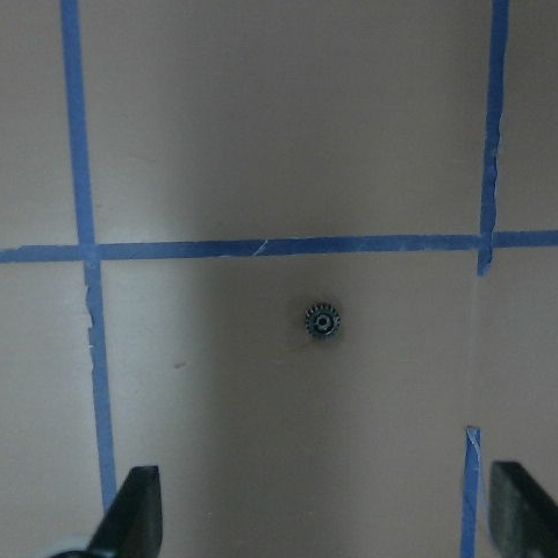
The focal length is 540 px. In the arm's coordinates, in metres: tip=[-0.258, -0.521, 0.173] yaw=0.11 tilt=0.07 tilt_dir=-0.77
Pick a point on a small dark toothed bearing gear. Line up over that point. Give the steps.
Small dark toothed bearing gear: pixel (321, 316)
Where the gripper would land: (289, 325)
Error right in the image ≈ 0.020 m
Error up in the image ≈ 0.006 m
Image right, in the arm's axes = (cos(yaw), sin(yaw)) = (cos(0.11), sin(0.11)) = (0.994, 0.110)
Image up, in the arm's axes = (-sin(yaw), cos(yaw)) = (-0.110, 0.994)
Move = error right × image right + error up × image up = 0.020 × (0.994, 0.110) + 0.006 × (-0.110, 0.994) = (0.019, 0.008) m
Target = tip + move = (-0.258, -0.521) + (0.019, 0.008) = (-0.239, -0.513) m
Distance to move = √(0.019² + 0.008²) = 0.021 m
Lined up already (within 0.02 m)? 0.021 ≥ 0.02, so no
